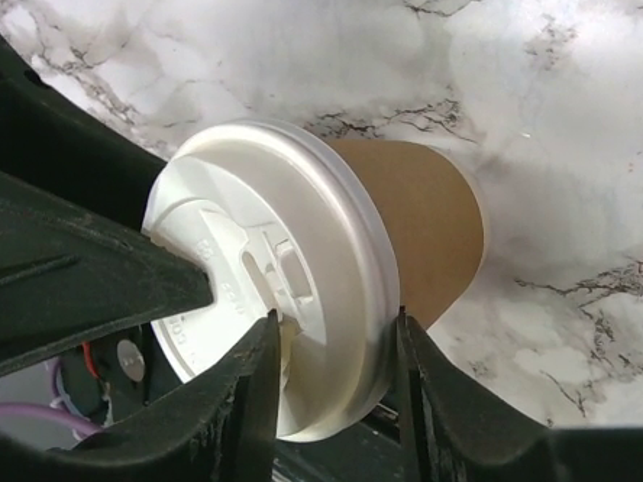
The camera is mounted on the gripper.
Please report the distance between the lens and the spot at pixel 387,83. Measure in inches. Its depth is about 8.7 in.
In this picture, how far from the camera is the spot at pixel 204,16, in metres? That's 0.277 m.
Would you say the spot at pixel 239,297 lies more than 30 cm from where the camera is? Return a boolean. False
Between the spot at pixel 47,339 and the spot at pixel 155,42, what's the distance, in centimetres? They're about 19.4 cm apart.
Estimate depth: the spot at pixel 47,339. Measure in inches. That's 6.4 in.
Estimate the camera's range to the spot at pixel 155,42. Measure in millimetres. About 305 mm from the camera.
